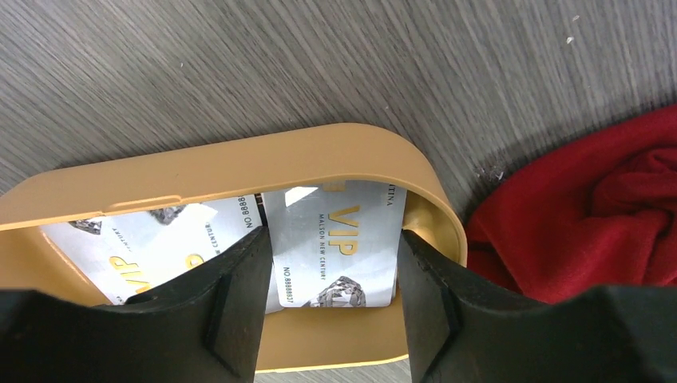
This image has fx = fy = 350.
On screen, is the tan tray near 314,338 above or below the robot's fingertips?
below
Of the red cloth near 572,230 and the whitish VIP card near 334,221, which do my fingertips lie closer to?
whitish VIP card
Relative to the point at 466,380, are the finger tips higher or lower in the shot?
higher
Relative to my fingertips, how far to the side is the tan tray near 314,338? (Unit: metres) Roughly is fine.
left: 0.01
